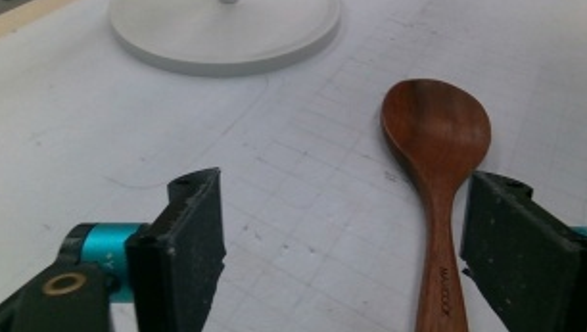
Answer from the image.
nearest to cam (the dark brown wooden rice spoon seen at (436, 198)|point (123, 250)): Point (123, 250)
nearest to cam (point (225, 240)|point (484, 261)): Point (484, 261)
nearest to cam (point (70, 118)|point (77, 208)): Point (77, 208)
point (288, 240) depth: 8.9 inches
